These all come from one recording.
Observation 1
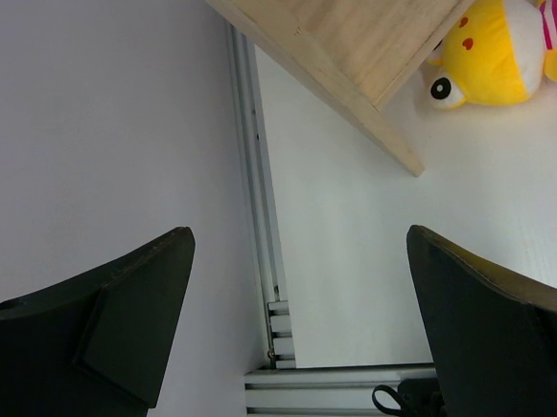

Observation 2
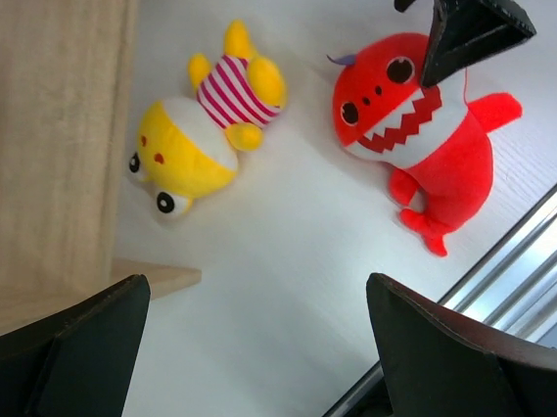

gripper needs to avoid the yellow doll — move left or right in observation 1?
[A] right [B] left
B
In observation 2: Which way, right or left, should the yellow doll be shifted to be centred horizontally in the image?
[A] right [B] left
A
